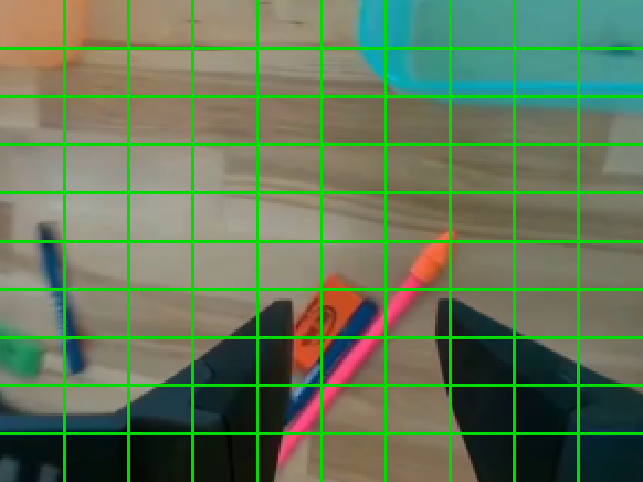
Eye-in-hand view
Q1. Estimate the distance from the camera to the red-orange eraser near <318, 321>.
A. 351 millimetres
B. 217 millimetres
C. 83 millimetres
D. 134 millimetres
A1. B

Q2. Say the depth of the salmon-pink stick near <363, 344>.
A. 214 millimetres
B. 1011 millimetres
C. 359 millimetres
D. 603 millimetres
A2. A

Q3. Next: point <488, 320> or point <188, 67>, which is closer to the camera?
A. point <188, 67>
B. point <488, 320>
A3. B

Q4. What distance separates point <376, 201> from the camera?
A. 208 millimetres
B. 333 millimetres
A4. A

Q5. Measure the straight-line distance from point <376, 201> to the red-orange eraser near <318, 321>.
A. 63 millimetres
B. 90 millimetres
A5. A

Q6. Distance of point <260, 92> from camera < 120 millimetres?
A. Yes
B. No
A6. B

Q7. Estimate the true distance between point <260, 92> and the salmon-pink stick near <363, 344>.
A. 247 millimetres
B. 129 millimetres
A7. B

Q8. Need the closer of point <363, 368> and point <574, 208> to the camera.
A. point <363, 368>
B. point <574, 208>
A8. B

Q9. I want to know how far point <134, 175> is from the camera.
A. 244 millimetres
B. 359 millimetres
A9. A

